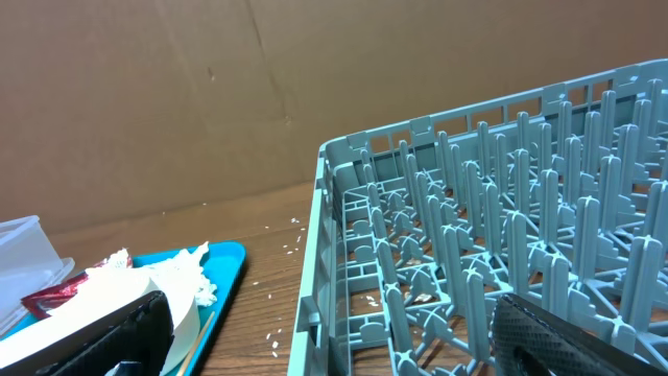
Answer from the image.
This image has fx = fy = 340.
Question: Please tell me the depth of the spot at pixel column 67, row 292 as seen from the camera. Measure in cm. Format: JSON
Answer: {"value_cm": 45.4}

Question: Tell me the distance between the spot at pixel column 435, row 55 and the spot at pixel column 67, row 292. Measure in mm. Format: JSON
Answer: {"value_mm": 637}

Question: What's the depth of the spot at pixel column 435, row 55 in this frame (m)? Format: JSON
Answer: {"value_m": 0.538}

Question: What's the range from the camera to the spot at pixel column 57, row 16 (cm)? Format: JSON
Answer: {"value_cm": 55.4}

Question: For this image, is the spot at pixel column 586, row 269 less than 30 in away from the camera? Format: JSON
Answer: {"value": true}

